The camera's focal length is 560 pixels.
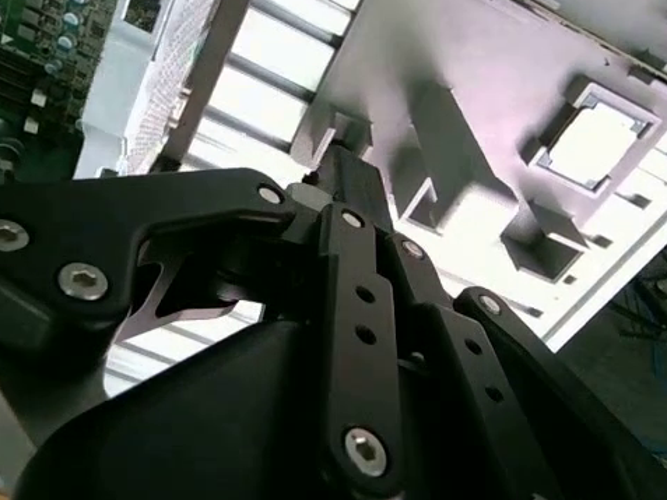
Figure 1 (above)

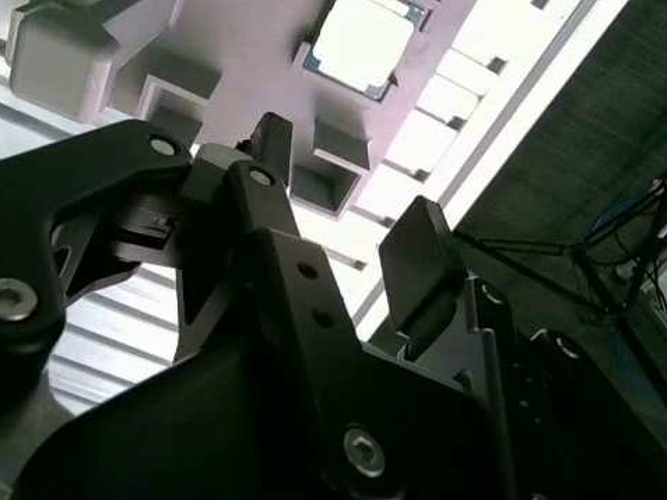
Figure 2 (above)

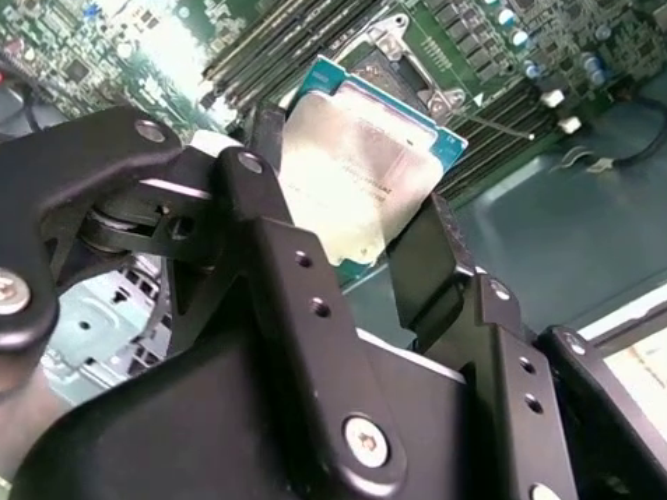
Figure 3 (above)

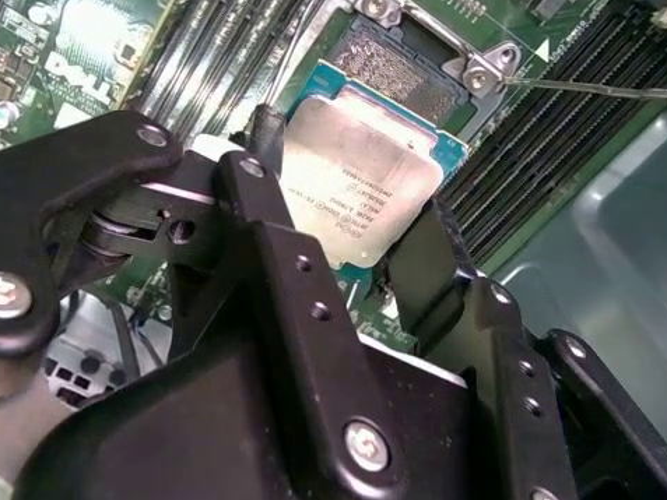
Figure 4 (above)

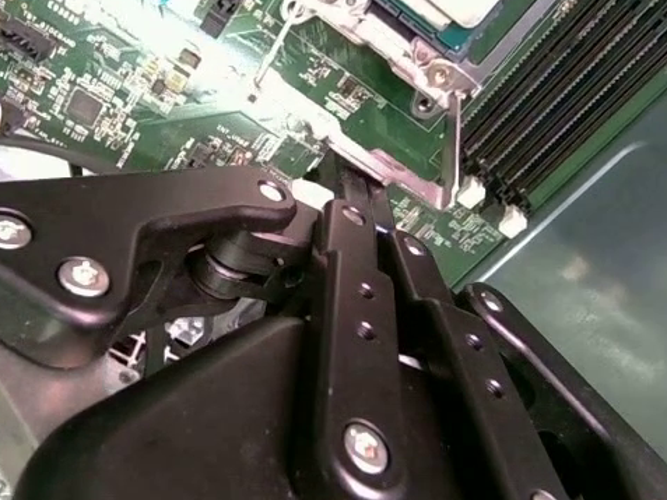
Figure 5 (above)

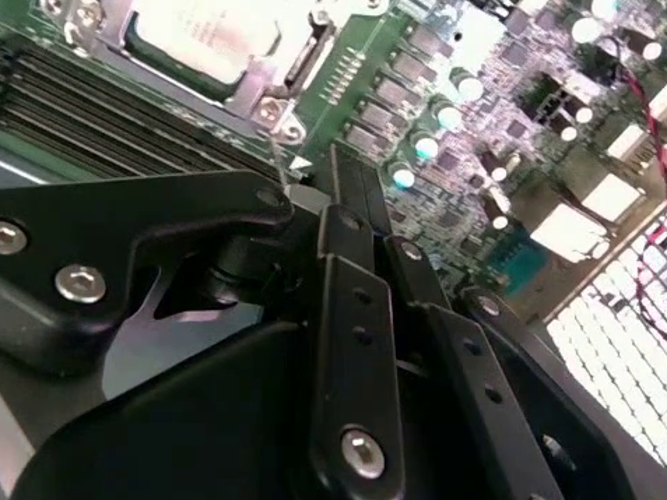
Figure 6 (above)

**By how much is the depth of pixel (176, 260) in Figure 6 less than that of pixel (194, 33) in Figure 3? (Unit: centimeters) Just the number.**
20.6

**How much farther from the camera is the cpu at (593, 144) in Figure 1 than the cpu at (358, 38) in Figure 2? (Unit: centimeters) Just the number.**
7.6

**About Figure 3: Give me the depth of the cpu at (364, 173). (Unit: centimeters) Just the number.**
14.7

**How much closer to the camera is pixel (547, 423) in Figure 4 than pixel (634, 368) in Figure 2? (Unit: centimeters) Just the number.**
154.7

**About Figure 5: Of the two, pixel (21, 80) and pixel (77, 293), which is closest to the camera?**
pixel (77, 293)

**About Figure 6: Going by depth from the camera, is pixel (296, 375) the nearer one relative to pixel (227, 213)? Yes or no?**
yes

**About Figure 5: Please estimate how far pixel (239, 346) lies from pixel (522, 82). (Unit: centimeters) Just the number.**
15.2

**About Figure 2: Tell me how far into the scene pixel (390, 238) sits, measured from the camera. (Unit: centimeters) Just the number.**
16.5

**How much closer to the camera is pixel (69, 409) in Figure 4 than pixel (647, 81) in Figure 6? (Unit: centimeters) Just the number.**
13.3

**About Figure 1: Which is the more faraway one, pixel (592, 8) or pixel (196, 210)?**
pixel (592, 8)

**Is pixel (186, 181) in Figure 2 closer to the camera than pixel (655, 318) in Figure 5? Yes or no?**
yes

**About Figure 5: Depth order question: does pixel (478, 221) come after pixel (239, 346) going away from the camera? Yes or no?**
yes

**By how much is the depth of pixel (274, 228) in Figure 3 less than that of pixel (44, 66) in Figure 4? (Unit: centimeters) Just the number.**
10.7

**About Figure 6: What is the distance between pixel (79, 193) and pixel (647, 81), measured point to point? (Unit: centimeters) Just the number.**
19.6

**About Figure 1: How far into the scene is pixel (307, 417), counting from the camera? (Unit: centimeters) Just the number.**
7.3

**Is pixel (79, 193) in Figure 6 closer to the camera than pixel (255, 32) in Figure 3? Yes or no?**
yes

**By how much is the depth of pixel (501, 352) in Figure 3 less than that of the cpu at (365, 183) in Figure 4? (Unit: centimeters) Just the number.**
4.8

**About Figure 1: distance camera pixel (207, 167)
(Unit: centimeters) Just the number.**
38.8

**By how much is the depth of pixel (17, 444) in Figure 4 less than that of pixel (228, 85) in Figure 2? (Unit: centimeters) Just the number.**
25.2

